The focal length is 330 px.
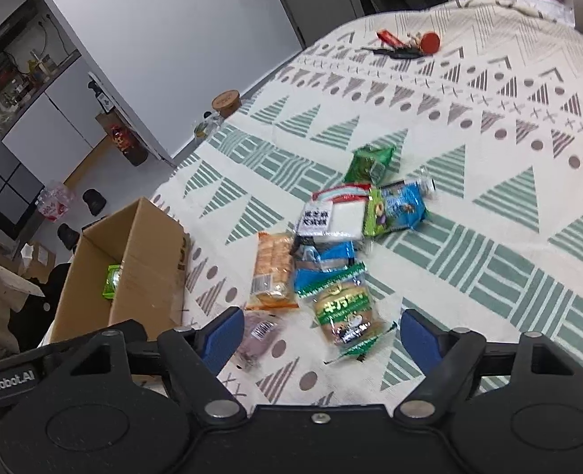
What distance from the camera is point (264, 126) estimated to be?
525mm

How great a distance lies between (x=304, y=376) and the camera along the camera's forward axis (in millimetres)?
258

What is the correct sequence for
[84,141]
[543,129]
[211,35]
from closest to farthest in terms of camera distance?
1. [543,129]
2. [211,35]
3. [84,141]

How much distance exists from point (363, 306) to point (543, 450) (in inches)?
8.77

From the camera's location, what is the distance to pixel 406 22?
1.686 ft

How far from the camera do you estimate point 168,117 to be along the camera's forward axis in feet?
4.511

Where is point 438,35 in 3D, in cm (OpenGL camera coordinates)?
(25.3, 35.8, -47.0)

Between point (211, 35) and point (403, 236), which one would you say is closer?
point (403, 236)

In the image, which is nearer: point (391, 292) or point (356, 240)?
point (391, 292)

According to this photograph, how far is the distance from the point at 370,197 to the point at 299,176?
127mm

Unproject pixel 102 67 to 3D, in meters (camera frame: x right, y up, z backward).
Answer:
(-0.793, 0.682, -1.078)

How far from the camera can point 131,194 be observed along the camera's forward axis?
161.5 cm

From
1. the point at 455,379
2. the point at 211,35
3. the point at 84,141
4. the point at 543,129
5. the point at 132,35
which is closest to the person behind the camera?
the point at 455,379

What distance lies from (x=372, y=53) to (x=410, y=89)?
0.530ft

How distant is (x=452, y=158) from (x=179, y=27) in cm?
137.7

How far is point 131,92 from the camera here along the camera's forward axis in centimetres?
121.6

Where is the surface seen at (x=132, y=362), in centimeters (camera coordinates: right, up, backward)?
(-4.7, -3.7, -8.5)

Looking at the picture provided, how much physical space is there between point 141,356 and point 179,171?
0.523 meters

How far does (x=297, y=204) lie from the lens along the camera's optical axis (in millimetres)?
395

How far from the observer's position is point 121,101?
1263 mm

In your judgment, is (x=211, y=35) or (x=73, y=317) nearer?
(x=73, y=317)

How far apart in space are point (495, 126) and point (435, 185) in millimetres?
115

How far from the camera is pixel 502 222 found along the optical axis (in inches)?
9.97
